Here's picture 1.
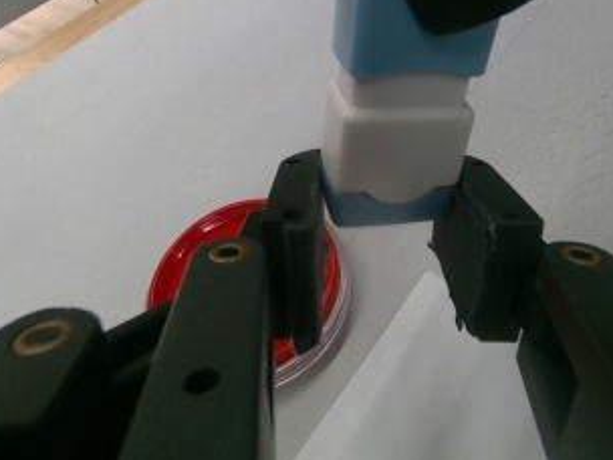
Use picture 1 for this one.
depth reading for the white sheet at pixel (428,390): 143mm
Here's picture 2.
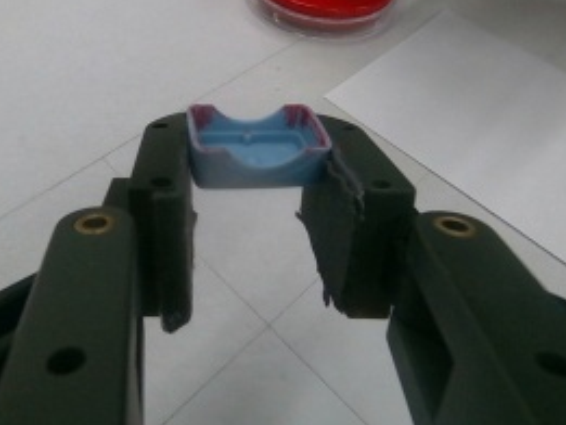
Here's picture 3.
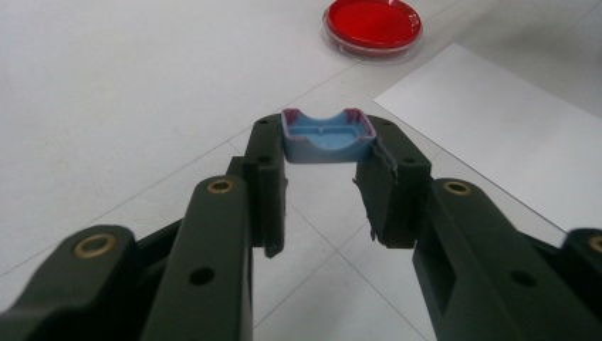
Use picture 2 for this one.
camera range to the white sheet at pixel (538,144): 219mm
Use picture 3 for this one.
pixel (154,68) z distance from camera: 223mm
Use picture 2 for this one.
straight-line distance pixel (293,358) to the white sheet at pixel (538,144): 148mm
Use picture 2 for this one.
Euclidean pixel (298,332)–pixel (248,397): 26mm
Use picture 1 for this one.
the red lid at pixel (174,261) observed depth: 184mm
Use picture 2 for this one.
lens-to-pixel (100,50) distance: 214mm
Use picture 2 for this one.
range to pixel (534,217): 195mm
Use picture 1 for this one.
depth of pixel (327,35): 285mm
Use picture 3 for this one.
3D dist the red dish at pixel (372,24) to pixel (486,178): 148mm
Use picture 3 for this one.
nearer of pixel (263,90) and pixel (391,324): Pixel (391,324)
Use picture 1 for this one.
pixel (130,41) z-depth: 341mm
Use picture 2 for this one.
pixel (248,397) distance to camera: 139mm
